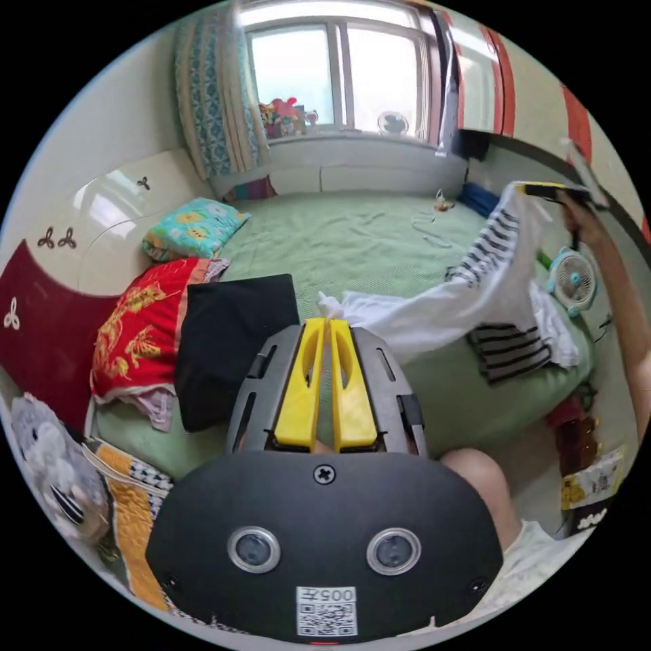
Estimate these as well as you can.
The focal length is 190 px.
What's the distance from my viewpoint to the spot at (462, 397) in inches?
14.9 in

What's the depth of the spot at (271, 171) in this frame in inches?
46.8 in

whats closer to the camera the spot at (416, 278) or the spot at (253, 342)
the spot at (253, 342)

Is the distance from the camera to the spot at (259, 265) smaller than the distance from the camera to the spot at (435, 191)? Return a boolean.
true

